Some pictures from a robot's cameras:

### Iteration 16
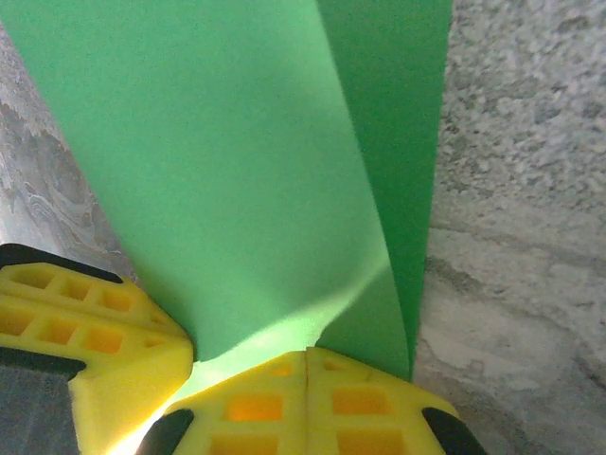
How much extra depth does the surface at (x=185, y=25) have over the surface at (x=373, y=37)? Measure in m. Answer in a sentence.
It's 0.024 meters deeper.
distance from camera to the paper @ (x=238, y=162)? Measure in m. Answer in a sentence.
The depth is 0.092 meters.
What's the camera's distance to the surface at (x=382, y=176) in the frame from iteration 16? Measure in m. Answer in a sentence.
The camera is 0.072 meters from the surface at (x=382, y=176) in the frame from iteration 16.

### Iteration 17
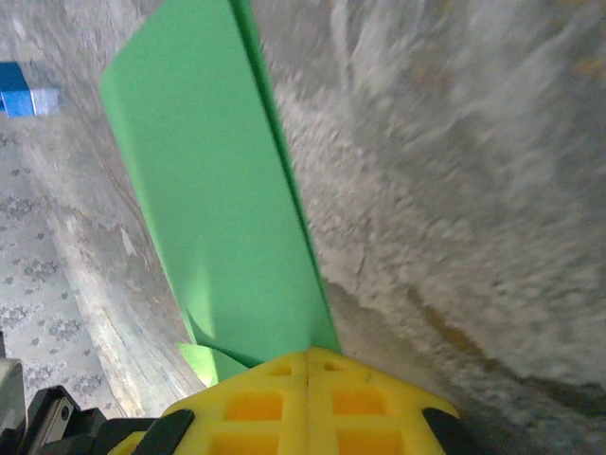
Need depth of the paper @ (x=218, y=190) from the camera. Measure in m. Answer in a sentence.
It's roughly 0.105 meters from the lens.
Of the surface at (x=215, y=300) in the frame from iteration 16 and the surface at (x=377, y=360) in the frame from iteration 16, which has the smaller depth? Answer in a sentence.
It's the surface at (x=377, y=360) in the frame from iteration 16.
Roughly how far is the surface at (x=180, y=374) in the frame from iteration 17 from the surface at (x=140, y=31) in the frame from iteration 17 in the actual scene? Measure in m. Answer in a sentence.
I'd say 0.181 meters.
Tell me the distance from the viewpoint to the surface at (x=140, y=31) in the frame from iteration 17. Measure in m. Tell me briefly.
Maybe 0.111 meters.
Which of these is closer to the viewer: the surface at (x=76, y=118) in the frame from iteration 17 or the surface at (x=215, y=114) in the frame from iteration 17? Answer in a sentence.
The surface at (x=215, y=114) in the frame from iteration 17 is the nearer one.
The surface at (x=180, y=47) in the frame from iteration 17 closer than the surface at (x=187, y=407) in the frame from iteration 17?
No.
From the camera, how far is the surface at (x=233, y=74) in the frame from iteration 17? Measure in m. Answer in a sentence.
I'd estimate 0.082 meters.
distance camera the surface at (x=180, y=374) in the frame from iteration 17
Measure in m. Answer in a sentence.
I'd say 0.216 meters.
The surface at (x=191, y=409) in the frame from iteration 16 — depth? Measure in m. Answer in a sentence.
It's roughly 0.064 meters from the lens.
